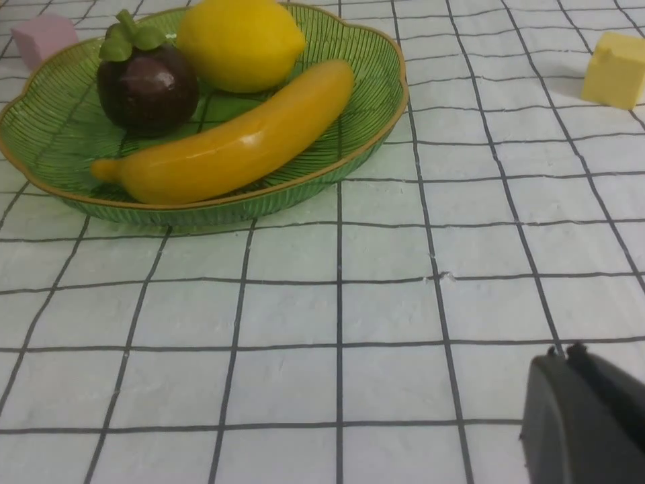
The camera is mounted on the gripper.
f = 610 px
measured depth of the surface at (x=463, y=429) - 23.5 centimetres
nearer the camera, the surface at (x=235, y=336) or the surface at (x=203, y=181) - the surface at (x=235, y=336)
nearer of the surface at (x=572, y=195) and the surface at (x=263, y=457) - the surface at (x=263, y=457)
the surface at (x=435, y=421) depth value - 23.9 centimetres
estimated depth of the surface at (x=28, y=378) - 26.9 centimetres
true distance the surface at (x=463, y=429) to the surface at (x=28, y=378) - 18.7 centimetres
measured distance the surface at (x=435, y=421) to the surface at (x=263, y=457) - 6.9 centimetres
